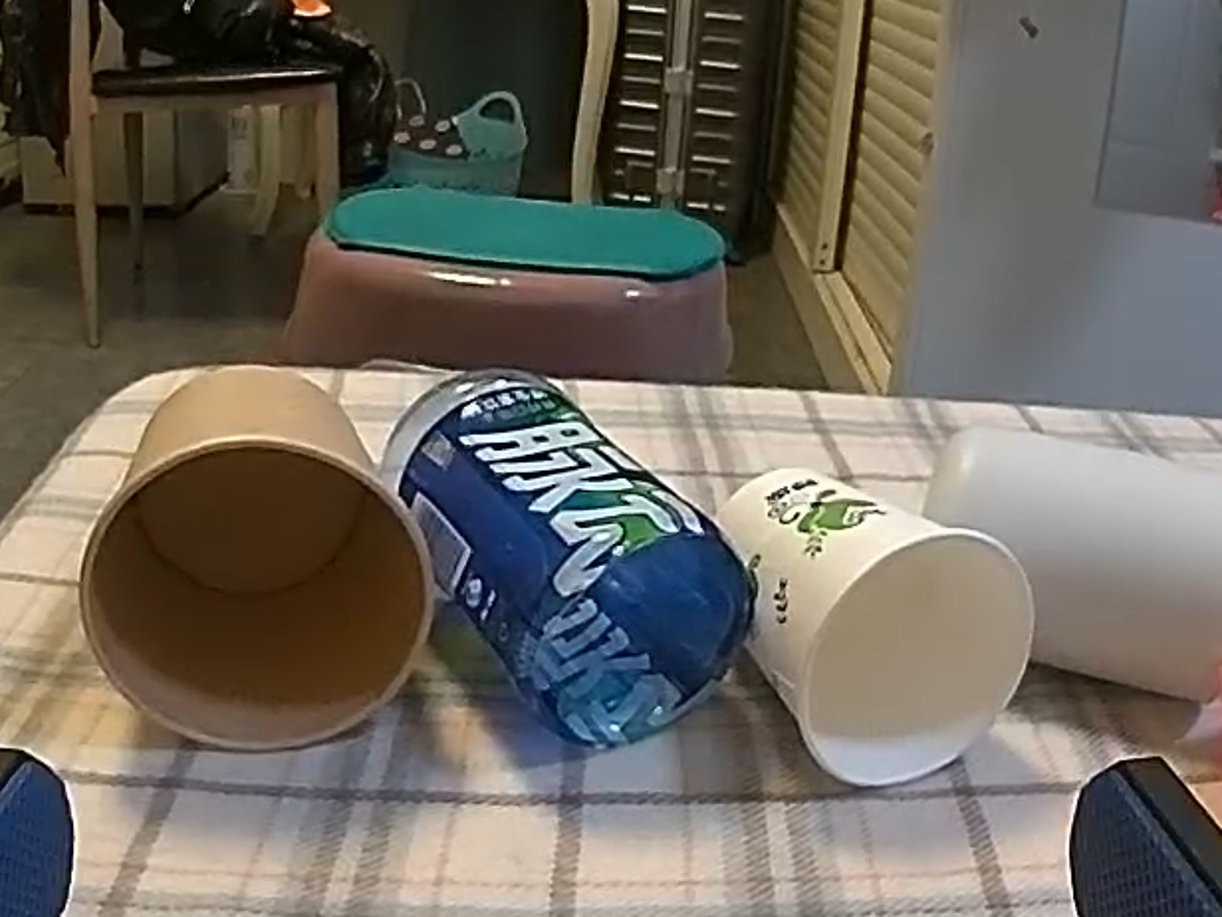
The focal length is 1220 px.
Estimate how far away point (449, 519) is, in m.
0.330
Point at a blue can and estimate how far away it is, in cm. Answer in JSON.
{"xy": [608, 594], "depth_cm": 28.8}
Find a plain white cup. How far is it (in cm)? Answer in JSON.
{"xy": [893, 630], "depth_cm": 29.1}
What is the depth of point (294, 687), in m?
0.325
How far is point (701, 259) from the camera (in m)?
0.899
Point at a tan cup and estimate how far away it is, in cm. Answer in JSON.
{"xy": [254, 576], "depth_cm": 36.7}
